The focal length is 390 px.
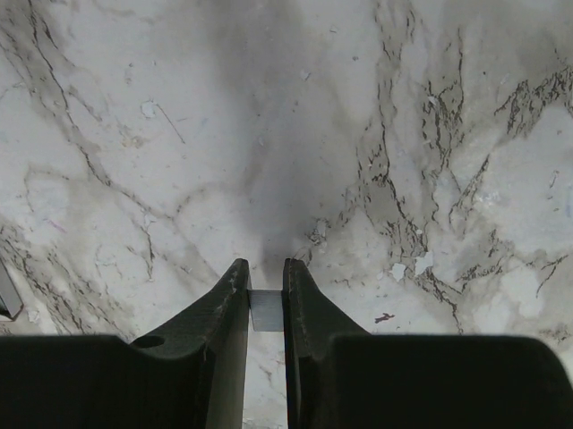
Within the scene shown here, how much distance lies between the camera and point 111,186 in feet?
0.53

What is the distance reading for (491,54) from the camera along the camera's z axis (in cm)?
12.1

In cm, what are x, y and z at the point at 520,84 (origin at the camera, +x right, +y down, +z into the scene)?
(7.5, -4.2, 12.4)

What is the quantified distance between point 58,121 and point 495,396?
16.9 centimetres

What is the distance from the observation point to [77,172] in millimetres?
162

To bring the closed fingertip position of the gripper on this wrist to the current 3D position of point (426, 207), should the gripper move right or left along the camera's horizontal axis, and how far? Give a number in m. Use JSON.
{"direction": "right", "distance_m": 0.060}

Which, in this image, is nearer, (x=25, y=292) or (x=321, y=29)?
(x=321, y=29)

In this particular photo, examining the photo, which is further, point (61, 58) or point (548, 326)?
point (548, 326)

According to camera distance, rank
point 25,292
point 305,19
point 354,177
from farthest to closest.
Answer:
point 25,292 > point 354,177 > point 305,19

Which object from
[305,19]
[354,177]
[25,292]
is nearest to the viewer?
[305,19]

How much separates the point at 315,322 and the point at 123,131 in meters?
0.11

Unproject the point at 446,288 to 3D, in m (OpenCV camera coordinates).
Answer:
(0.068, 0.031, 0.163)

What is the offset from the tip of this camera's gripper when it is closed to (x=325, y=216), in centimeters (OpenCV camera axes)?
(2.2, -2.0, 0.6)

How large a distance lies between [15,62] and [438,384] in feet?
0.57

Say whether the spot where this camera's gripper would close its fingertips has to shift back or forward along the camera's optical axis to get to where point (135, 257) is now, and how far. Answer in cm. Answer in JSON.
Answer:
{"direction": "forward", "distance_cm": 3.0}

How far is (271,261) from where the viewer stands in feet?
0.55

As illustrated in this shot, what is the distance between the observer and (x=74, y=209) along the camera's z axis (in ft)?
0.56

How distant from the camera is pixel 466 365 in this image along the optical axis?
33 millimetres

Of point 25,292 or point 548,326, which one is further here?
point 25,292

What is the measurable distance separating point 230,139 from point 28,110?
8.2cm

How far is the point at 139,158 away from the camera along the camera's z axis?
15.5 cm

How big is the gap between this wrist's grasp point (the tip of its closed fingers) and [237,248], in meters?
0.03

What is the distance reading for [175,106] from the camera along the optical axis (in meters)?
0.14

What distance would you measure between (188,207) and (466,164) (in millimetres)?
109

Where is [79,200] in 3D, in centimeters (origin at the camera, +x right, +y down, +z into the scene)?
(-9.0, -0.6, 16.8)

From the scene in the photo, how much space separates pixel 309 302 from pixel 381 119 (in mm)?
72

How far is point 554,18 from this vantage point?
11.4 cm
